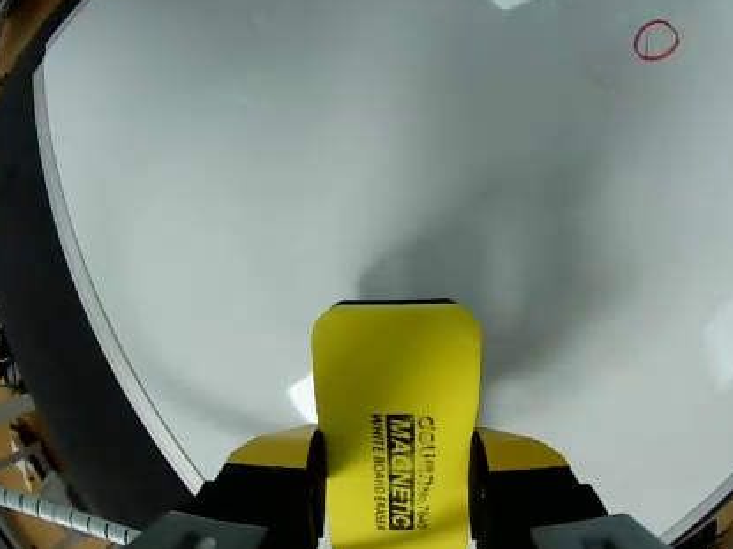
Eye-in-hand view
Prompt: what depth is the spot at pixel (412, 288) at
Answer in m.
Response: Somewhere near 0.151 m.

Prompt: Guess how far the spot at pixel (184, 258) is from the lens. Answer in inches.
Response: It's roughly 6.6 in from the lens.

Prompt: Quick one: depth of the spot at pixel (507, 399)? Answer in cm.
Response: About 14.6 cm.

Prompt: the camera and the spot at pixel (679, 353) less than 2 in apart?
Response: No.

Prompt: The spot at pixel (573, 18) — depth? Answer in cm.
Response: Close to 13.1 cm.

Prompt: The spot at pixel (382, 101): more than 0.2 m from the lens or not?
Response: No.

